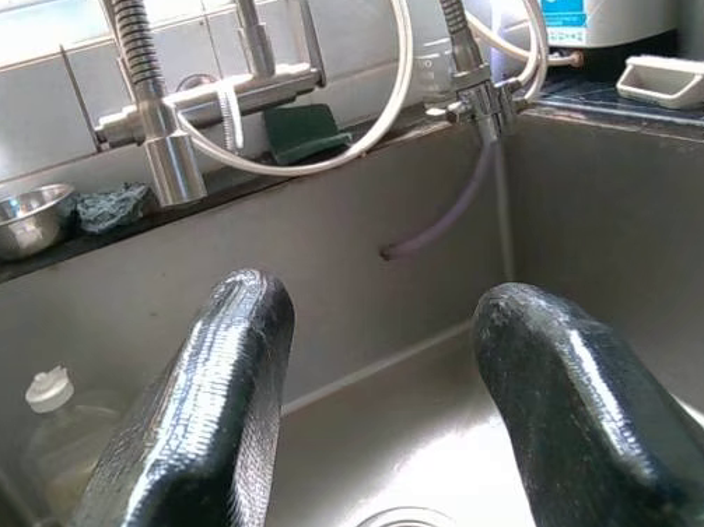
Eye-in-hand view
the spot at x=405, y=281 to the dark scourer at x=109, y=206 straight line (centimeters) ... 28.1
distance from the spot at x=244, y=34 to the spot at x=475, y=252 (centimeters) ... 30.6
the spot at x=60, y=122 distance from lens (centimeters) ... 43.8
